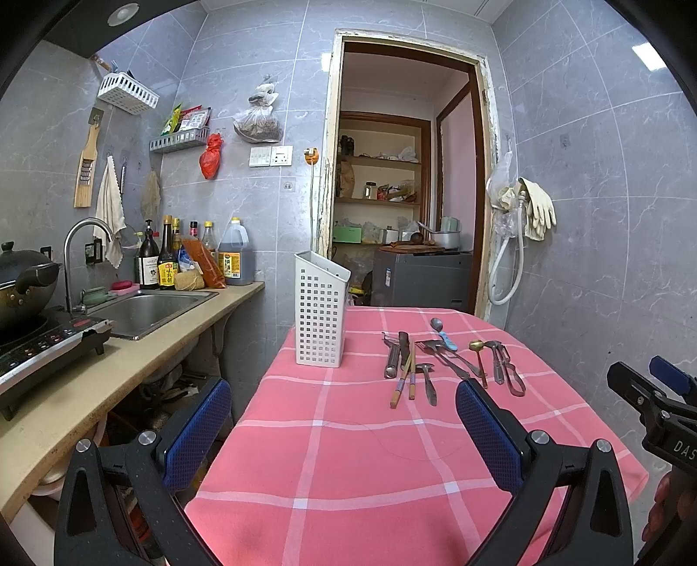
distance between point (367, 152) and the white perforated holder at (320, 314) ... 225.2 centimeters.
distance from camera to point (367, 152) ... 214.8 centimeters.
Euclidean distance point (163, 199) to the pink checked tablecloth at (348, 469) ... 125.1 centimeters.
measured depth of the pink checked tablecloth at (348, 469) ... 19.0 centimeters.
nearest pick (the white perforated holder at (320, 314), point (400, 264)) ... The white perforated holder at (320, 314).
point (235, 432) distance to camera ... 23.5 centimeters.
point (263, 81) depth value ... 82.0 centimeters.
measured depth of point (163, 199) ... 93.1 centimeters.
